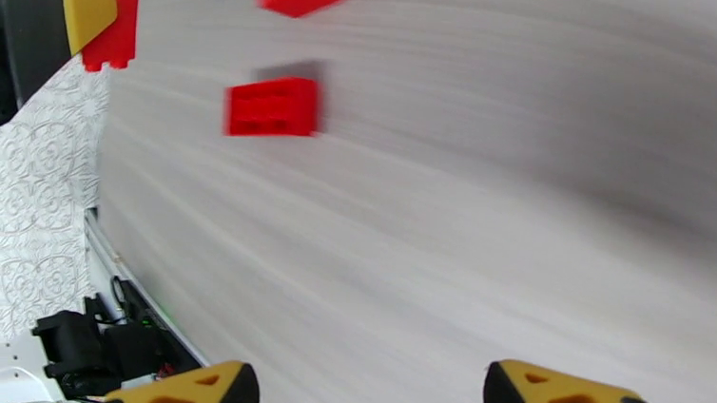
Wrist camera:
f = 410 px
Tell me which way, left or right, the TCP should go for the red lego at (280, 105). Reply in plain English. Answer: In this image, the red lego at (280, 105) sits on the gripper's left.
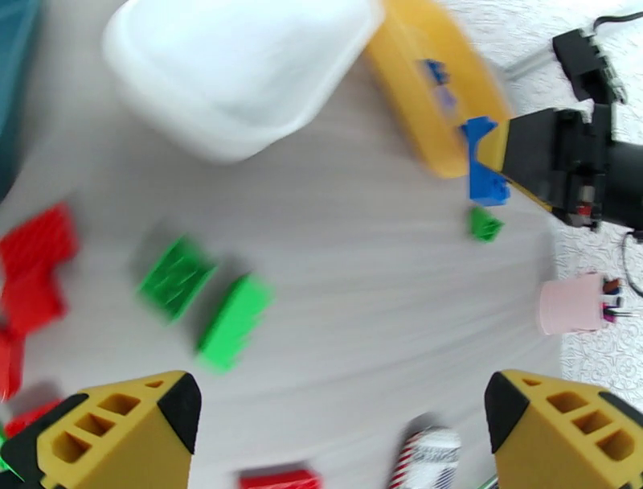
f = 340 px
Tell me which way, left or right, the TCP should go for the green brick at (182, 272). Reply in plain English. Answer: In this image, the green brick at (182, 272) sits on the gripper's left.
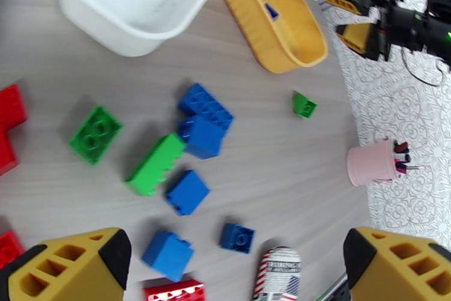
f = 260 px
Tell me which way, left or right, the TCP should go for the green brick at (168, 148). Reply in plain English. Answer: In this image, the green brick at (168, 148) sits on the gripper's left.
